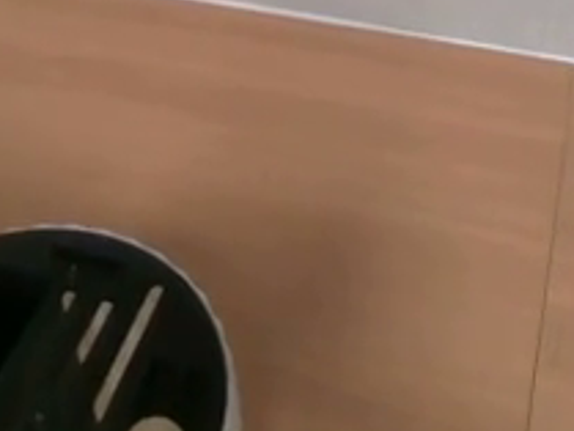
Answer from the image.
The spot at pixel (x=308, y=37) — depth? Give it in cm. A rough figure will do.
roughly 75 cm
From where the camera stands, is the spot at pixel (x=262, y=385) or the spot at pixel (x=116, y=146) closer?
the spot at pixel (x=262, y=385)
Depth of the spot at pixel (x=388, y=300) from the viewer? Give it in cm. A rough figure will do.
roughly 60 cm
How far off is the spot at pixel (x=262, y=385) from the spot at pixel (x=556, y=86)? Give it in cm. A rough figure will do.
roughly 34 cm
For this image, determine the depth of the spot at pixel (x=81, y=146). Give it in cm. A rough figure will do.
roughly 71 cm
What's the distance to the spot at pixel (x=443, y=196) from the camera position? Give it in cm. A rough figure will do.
roughly 66 cm
